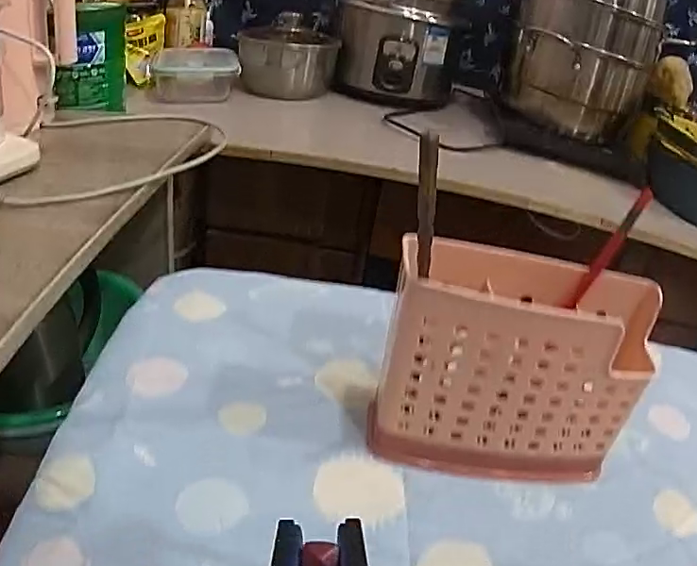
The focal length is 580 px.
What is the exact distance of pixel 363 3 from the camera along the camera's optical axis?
973mm

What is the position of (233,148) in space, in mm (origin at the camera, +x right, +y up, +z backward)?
(-156, 190, -783)

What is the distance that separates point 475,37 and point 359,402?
1.056m

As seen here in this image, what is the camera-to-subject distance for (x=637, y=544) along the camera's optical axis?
0.351 metres

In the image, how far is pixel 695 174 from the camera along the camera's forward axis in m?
0.837

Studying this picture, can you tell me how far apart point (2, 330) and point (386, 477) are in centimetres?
29.2

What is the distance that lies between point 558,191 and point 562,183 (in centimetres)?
4.6

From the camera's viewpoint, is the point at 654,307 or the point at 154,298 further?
the point at 154,298

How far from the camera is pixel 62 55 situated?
2.154 feet

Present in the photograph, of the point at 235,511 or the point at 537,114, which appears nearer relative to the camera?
the point at 235,511

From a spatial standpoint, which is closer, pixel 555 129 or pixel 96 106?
pixel 96 106

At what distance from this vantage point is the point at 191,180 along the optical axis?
0.922m

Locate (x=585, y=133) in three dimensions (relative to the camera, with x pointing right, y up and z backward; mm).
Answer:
(418, 279, -956)

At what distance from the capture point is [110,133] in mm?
707

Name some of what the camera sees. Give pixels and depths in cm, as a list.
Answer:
- pink perforated utensil basket [507,382]: 35.3 cm
- dark red chopstick [320,558]: 11.7 cm
- blue spotted cloth [224,453]: 37.7 cm

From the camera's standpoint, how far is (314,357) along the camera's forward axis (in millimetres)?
478

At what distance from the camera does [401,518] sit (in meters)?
0.352

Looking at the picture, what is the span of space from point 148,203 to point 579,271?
0.621m
